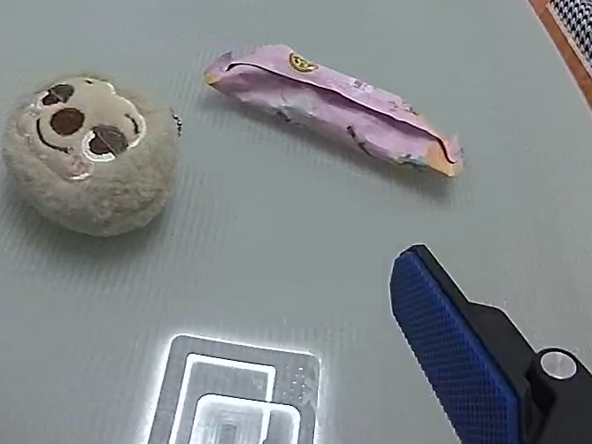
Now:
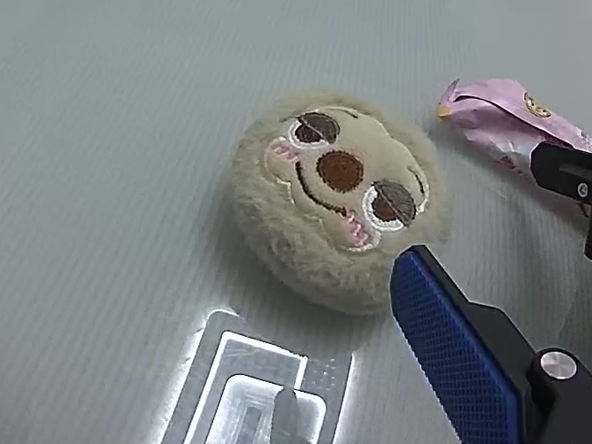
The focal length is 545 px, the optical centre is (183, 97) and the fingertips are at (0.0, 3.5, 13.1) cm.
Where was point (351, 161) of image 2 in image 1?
[77, 113]
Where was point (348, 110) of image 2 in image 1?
[87, 79]
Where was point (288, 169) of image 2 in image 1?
[31, 125]
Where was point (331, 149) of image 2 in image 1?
[63, 107]
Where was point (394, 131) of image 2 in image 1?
[123, 90]
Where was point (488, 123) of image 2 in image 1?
[257, 84]
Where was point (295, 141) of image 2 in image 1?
[40, 105]
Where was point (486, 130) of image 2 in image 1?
[257, 91]
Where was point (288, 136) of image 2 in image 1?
[36, 103]
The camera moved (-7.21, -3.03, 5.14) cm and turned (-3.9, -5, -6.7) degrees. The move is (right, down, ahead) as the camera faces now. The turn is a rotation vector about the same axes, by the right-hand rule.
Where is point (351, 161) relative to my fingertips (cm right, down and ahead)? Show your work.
Same point in image 1: (77, 113)
Lens distortion: small
With the camera's turn undone = (77, 113) rotated by (3.9, 5, 6.7) degrees = (127, 66)
Parallax in x = 127 - 351 = -224 px
Pixels from centre = 127 - 183 = -56 px
Depth = (focal length · move right - pixels from centre · move ahead) / parallax = (545 · (-7.21) - (-56) · 5.14) / (-224) = (-3929.45 - (-287.84)) / (-224) = -3641.61 / (-224) = 16.3 cm
Right of the camera ≈ 5.2 cm
Down from the camera ≈ 2.0 cm
From the fingertips = (right, down, depth) - fingertips = (5.2, 2.0, 16.3) - (0.0, 3.5, 13.1) = (5.2, -1.5, 3.2) cm
Is that point where the fingertips would close? no
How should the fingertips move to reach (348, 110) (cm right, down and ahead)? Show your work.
Same point in image 1: (87, 79)
Lens distortion: small
With the camera's turn undone = (87, 79) rotated by (3.9, 5, 6.7) degrees = (140, 34)
Parallax in x = 140 - 348 = -208 px
Pixels from centre = 140 - 183 = -43 px
Depth = (focal length · move right - pixels from centre · move ahead) / parallax = (545 · (-7.21) - (-43) · 5.14) / (-208) = (-3929.45 - (-221.02)) / (-208) = -3708.43 / (-208) = 17.8 cm
Right of the camera ≈ 5.6 cm
Down from the camera ≈ 0.4 cm
From the fingertips = (right, down, depth) - fingertips = (5.6, 0.4, 17.8) - (0.0, 3.5, 13.1) = (5.6, -3.1, 4.7) cm
Is that point where the fingertips would close? no
